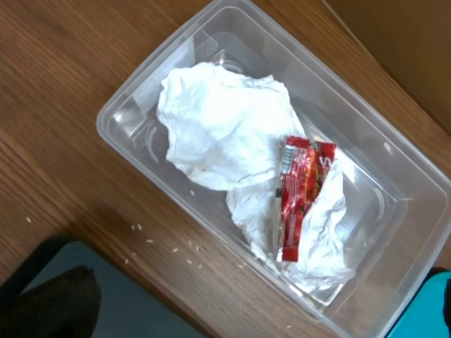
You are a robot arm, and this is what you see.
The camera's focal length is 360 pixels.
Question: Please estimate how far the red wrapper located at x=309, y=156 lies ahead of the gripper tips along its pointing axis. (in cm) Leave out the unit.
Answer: 29.3

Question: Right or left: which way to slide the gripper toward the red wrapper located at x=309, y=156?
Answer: right

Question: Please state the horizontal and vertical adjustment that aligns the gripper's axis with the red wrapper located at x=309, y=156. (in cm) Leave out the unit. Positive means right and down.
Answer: (3.9, 10.4)

